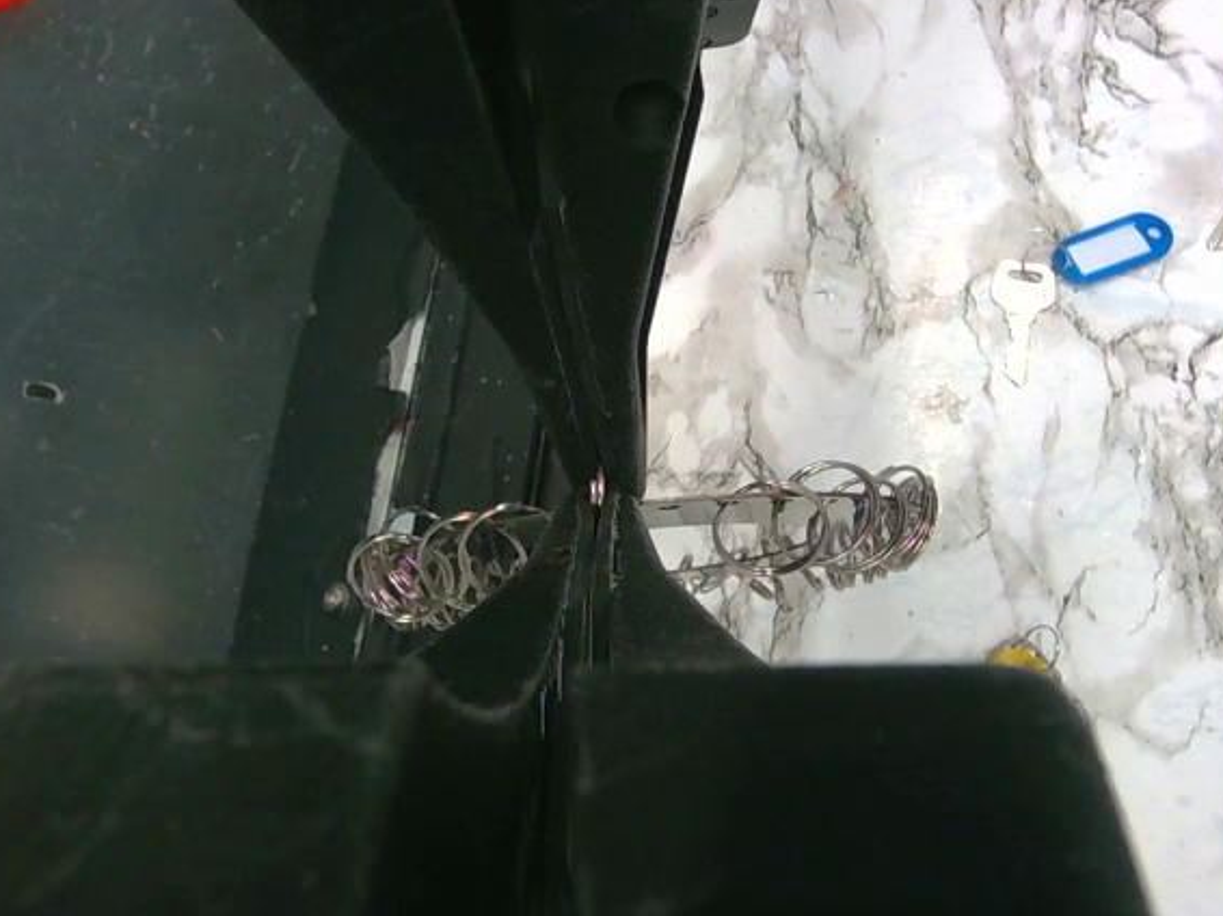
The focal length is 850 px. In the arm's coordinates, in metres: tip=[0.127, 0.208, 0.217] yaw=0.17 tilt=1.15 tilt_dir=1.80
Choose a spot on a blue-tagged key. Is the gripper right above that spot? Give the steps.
Blue-tagged key: at (1113, 247)
Spot straight below the gripper: (699, 587)
Error right in the picture ≈ 0.177 m
Error up in the picture ≈ 0.133 m
Picture right, in the arm's axes = (cos(yaw), sin(yaw)) = (cos(0.17), sin(0.17)) = (0.986, 0.169)
Picture up, in the arm's axes = (-sin(yaw), cos(yaw)) = (-0.169, 0.986)
Move = error right × picture right + error up × picture up = 0.177 × (0.986, 0.169) + 0.133 × (-0.169, 0.986) = (0.152, 0.161) m
Goal = tip + move = (0.127, 0.208) + (0.152, 0.161) = (0.279, 0.369) m
Distance to move = √(0.152² + 0.161²) = 0.221 m
Lined up (within 0.02 m)? 0.221 ≥ 0.02, so no
